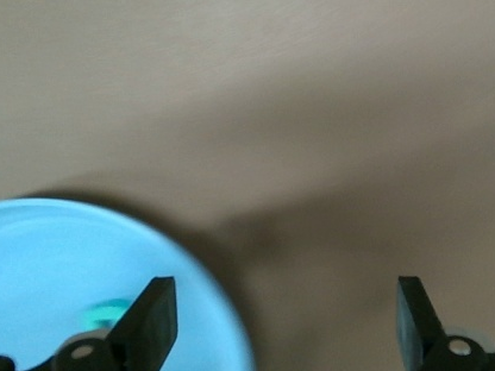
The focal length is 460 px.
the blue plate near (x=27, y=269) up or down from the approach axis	Down
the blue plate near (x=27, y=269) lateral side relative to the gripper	Left
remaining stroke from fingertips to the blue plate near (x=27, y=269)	7.1 cm
